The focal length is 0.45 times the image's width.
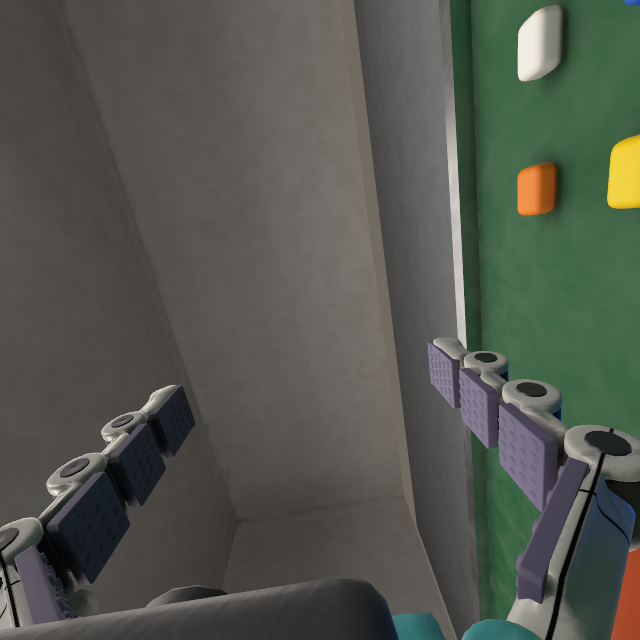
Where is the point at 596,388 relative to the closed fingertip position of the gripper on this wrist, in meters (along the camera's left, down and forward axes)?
(-0.270, 0.035, 0.144)

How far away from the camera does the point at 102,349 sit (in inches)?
166.03

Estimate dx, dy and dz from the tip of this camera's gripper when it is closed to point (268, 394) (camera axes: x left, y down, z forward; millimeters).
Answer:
(1120, 1598, 6518)

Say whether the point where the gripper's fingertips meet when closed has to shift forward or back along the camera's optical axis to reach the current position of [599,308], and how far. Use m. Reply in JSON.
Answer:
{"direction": "forward", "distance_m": 0.126}

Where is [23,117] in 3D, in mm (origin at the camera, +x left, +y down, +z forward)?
(3541, -2419, 3642)

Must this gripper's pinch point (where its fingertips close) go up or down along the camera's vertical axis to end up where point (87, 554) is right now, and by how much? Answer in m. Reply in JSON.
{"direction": "down", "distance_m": 0.033}

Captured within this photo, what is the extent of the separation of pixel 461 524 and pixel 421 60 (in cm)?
458.8

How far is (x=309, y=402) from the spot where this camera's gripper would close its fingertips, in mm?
6846

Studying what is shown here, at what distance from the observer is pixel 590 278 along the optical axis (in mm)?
276

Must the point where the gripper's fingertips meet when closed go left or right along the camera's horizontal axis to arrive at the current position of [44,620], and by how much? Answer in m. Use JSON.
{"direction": "left", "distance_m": 0.044}

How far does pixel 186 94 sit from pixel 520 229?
6.43 metres

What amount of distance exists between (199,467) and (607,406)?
23.677 feet

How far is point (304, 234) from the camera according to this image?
5.74 m

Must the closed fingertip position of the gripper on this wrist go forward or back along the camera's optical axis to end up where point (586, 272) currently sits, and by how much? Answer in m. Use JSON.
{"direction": "forward", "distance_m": 0.132}

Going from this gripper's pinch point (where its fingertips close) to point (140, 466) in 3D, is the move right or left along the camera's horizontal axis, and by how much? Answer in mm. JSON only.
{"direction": "left", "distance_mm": 58}

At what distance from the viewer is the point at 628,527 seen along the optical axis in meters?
0.06

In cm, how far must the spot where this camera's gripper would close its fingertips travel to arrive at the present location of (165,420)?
6.3

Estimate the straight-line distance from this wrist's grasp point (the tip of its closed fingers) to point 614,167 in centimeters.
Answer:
25.8

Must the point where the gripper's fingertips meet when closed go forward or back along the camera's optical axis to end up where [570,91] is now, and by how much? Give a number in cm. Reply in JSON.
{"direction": "forward", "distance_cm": 11.5}

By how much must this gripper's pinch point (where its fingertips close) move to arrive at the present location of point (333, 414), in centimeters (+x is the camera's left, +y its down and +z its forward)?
(-30.9, 209.3, 670.5)
